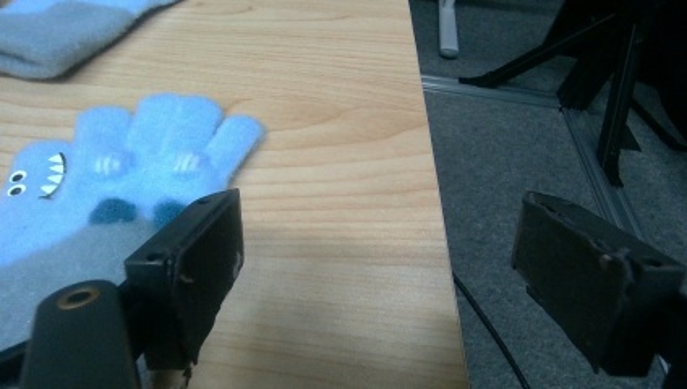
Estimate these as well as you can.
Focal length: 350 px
Question: Which of these is closer to the viewer: the surface at (616, 141) or the blue monster-face glove near (98, 187)? Answer in JSON.
Answer: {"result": "blue monster-face glove near (98, 187)"}

Question: In the actual world, the blue monster-face glove near (98, 187) is how far from the surface at (193, 192)? (Unit: mm) Answer in JSON.
Answer: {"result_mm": 34}

Question: What's the camera's distance to the surface at (193, 192)? (Unit: mm) Answer in JSON.
Answer: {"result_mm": 128}

Question: Please report the distance between the lens and the surface at (336, 102). (Unit: mm) Answer in JSON.
Answer: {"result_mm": 177}

Question: does the camera sit more than 100mm from the surface at (619, 239)
Answer in JSON.
Answer: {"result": false}

Question: Do you think the surface at (669, 303) or the surface at (310, 269) is closer to the camera? Answer in JSON.
Answer: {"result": "surface at (669, 303)"}

Question: Say the depth of the surface at (41, 192). (Unit: mm) Answer in JSON.
Answer: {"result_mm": 124}

Question: How long would a straight line from the surface at (616, 141) to the surface at (619, 239) be? (Unit: mm) Answer in JSON.
Answer: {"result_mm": 1226}

